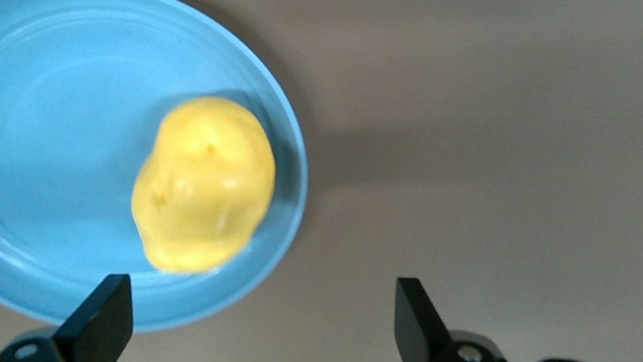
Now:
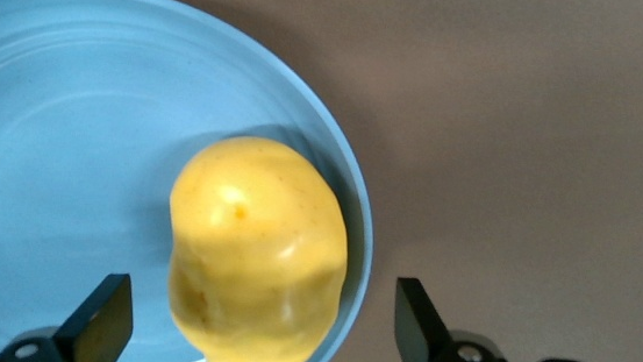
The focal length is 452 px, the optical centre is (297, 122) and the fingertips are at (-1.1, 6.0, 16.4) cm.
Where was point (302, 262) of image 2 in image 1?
[243, 191]
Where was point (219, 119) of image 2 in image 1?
[196, 82]
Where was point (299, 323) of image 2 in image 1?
[223, 232]
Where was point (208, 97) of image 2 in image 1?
[190, 66]
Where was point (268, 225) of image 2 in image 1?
[228, 162]
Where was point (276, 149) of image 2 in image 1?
[238, 108]
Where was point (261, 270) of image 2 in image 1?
[212, 191]
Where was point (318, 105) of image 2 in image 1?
[271, 80]
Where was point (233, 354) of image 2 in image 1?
[170, 246]
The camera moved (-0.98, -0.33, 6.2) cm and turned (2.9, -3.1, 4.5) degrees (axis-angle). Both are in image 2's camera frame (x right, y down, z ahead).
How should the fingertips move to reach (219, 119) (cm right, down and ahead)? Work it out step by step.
In image 1: (196, 82)
Lens distortion: small
With the camera's turn undone = (196, 82) rotated by (-2.9, 3.1, -4.5) degrees = (220, 112)
Disparity in y = 112 - 119 = -7 px, too small to triangulate
Depth by eye ≈ 17.2 cm
Right of the camera = (x - centre x) · depth / focal length = (219 - 297) · 17.2 / 452 = -3.0 cm
Down from the camera = (y - centre y) · depth / focal length = (119 - 122) · 17.2 / 452 = -0.1 cm
Offset = (right, down, depth) - fingertips = (-3.0, -0.1, 17.2) - (-1.1, 6.0, 16.4) = (-1.9, -6.1, 0.8) cm
If I closed now, would that point be between the fingertips? no
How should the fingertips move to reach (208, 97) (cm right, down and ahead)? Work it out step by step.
In image 1: (190, 66)
Lens distortion: small
With the camera's turn undone = (190, 66) rotated by (-2.9, 3.1, -4.5) degrees = (213, 97)
Disparity in x = 213 - 208 = 5 px, too small to triangulate
Depth by eye ≈ 16.9 cm
Right of the camera = (x - centre x) · depth / focal length = (208 - 297) · 16.9 / 452 = -3.3 cm
Down from the camera = (y - centre y) · depth / focal length = (97 - 122) · 16.9 / 452 = -0.9 cm
Offset = (right, down, depth) - fingertips = (-3.3, -0.9, 16.9) - (-1.1, 6.0, 16.4) = (-2.2, -6.9, 0.5) cm
If I closed now, would that point be between the fingertips? no
